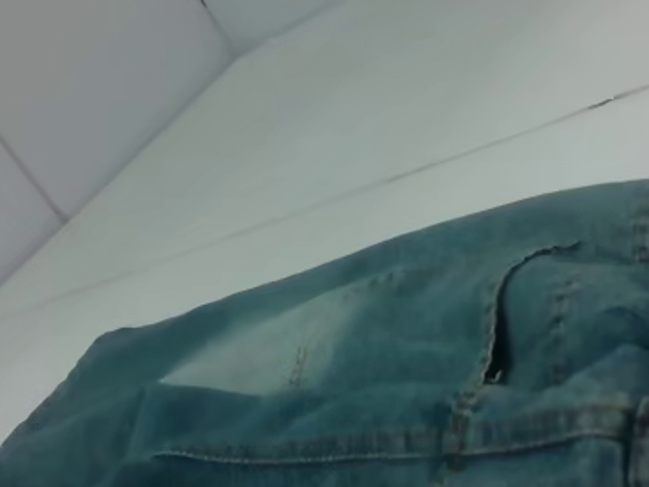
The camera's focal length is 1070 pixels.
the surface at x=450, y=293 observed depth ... 44.5 cm
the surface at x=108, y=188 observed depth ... 118.5 cm
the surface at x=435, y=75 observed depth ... 81.1 cm
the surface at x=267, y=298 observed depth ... 59.0 cm
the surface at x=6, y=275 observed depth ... 109.7 cm
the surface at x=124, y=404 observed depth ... 49.7 cm
